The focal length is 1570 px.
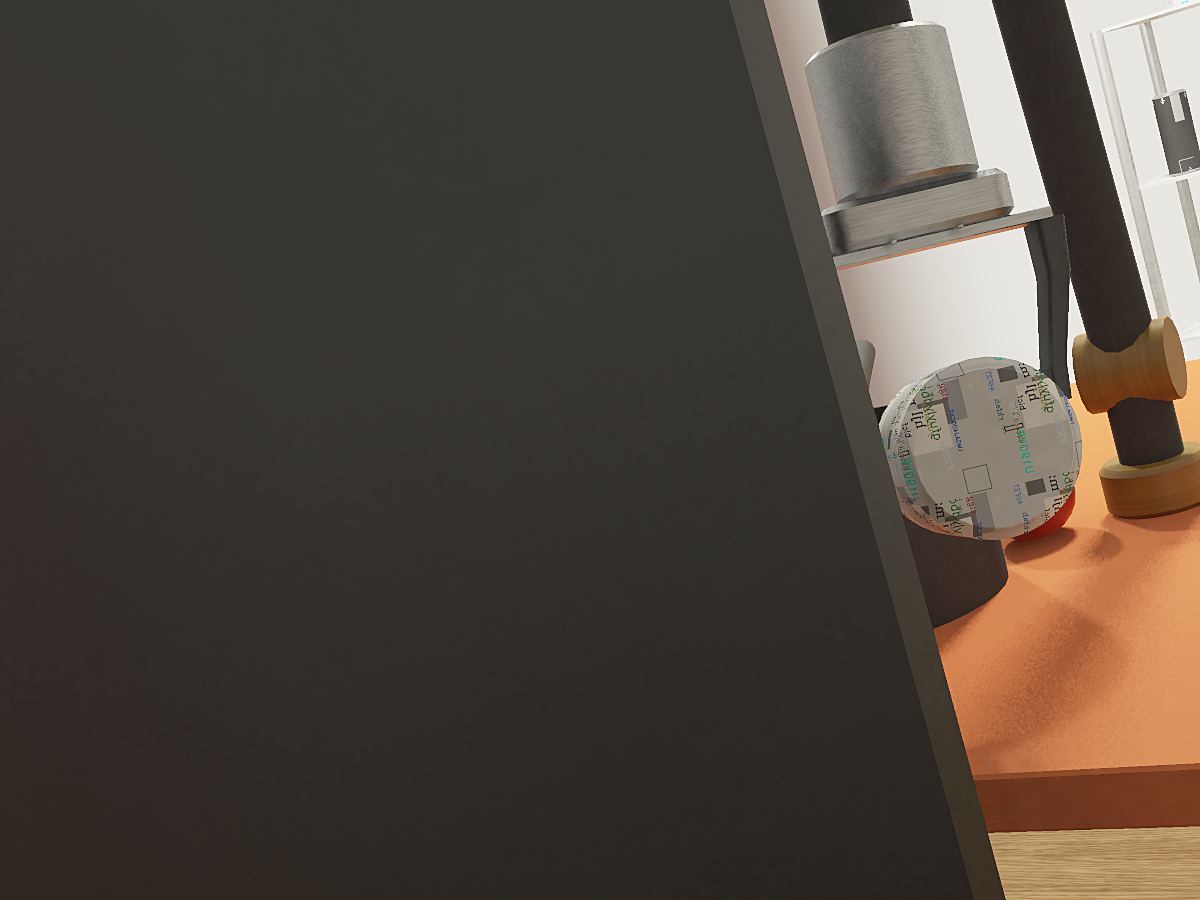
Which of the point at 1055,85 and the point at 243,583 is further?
the point at 1055,85

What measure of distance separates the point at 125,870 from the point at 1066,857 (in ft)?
7.685

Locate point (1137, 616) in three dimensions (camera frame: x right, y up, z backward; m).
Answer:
(0.305, -0.094, -0.892)

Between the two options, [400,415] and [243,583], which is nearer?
[400,415]

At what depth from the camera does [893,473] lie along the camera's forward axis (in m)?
0.775

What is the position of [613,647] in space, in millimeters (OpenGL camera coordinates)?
(4, -56, -450)

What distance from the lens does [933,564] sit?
3.190ft

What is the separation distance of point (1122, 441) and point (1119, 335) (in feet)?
0.250

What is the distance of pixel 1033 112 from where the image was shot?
1033 mm

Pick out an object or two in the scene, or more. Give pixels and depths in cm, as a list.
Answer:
- jar (982, 448): 74.6 cm

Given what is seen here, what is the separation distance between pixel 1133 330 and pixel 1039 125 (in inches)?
6.00

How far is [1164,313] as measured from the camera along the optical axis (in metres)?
2.597

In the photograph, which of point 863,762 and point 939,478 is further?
point 939,478

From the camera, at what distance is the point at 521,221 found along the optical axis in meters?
0.427

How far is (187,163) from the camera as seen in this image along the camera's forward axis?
0.481 meters

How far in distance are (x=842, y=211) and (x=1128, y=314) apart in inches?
14.35

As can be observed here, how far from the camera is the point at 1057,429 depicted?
74.6 centimetres

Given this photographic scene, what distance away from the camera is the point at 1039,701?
2.657 ft
